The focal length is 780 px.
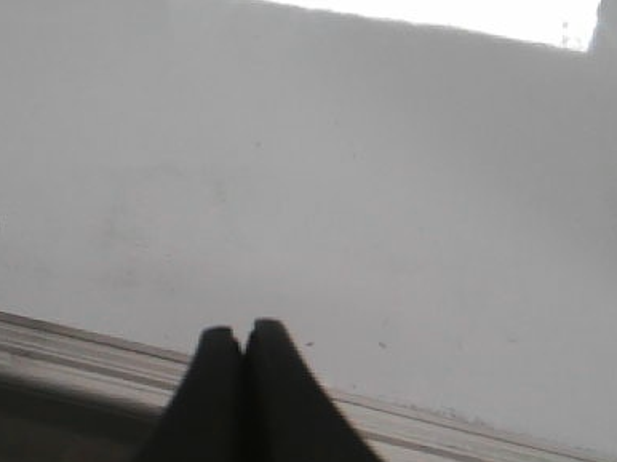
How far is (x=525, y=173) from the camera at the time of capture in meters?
0.259

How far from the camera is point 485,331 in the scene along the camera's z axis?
249mm

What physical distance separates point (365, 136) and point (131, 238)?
0.271 feet

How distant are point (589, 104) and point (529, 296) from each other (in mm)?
67

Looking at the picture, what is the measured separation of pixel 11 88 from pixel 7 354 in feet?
0.283

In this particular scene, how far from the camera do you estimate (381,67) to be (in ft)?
0.856

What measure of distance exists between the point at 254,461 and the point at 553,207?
0.608ft

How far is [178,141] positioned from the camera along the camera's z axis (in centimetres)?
25.2

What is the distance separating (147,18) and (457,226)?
124mm

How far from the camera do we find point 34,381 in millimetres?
234

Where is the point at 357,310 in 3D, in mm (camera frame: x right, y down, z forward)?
(15, 25, 247)

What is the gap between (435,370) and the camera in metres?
0.246

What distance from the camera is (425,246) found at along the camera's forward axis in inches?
9.94

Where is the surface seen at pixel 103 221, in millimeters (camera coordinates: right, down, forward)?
(-66, -3, 246)

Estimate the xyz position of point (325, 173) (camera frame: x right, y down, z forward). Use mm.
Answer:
(5, -19, 254)

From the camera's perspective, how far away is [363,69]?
26.1cm

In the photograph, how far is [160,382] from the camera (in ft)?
0.778
